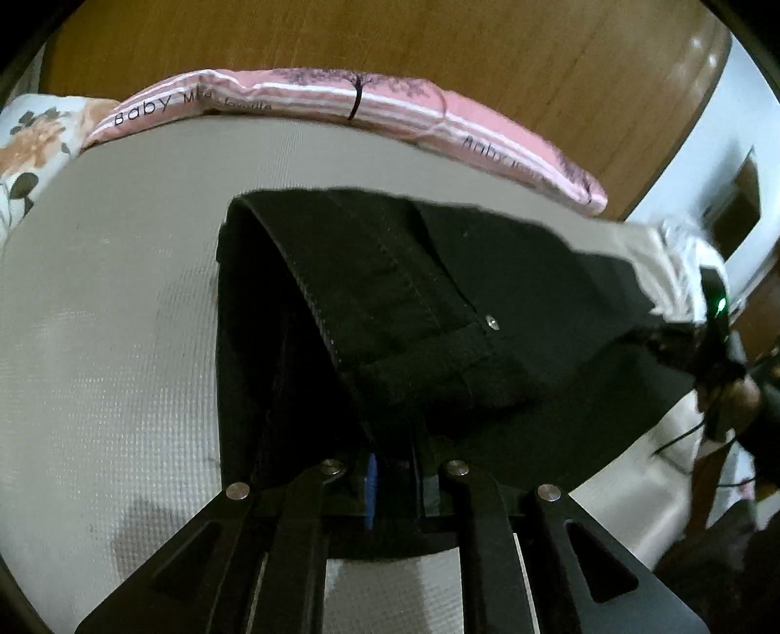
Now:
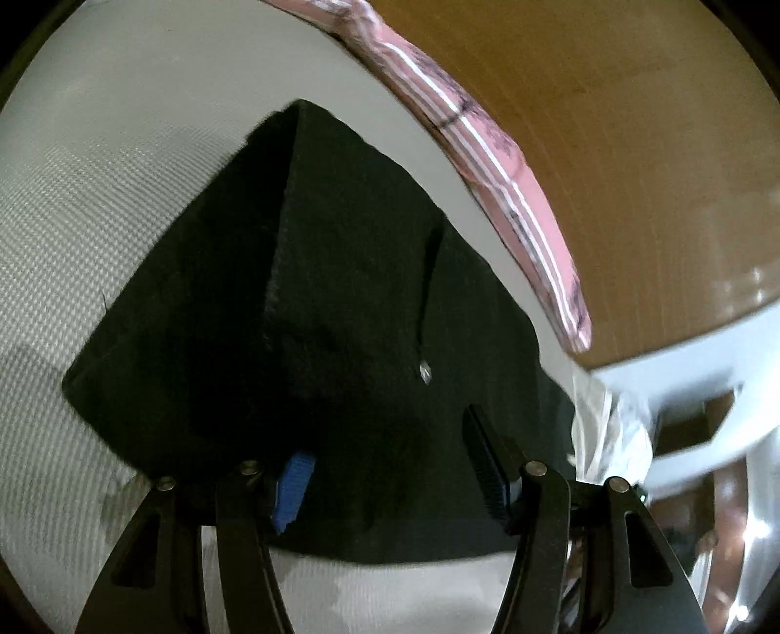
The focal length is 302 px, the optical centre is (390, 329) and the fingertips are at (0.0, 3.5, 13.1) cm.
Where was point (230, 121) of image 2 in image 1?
[192, 246]
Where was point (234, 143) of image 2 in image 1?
[210, 265]
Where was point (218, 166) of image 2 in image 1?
[213, 296]
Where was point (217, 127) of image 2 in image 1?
[186, 262]
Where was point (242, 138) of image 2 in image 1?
[213, 258]
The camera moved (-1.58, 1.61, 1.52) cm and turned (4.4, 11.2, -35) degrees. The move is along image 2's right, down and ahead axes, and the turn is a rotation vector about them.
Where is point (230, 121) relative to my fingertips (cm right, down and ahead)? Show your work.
In image 1: (192, 246)
Lens distortion: too large to triangulate
Estimated depth ≈ 14.9 cm
Right of the camera ≈ -11.0 cm
Down from the camera ≈ -14.3 cm
Offset = (right, down, depth) − fingertips = (-11.0, -14.3, 14.9) − (0.0, 3.5, 13.1) = (-11.0, -17.8, 1.8) cm
Between the fingers? no
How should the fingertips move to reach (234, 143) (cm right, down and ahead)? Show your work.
In image 1: (210, 265)
Lens distortion: too large to triangulate
Estimated depth ≈ 15.0 cm
Right of the camera ≈ -10.2 cm
Down from the camera ≈ -12.2 cm
Offset = (right, down, depth) − fingertips = (-10.2, -12.2, 15.0) − (0.0, 3.5, 13.1) = (-10.2, -15.7, 1.9) cm
Between the fingers? no
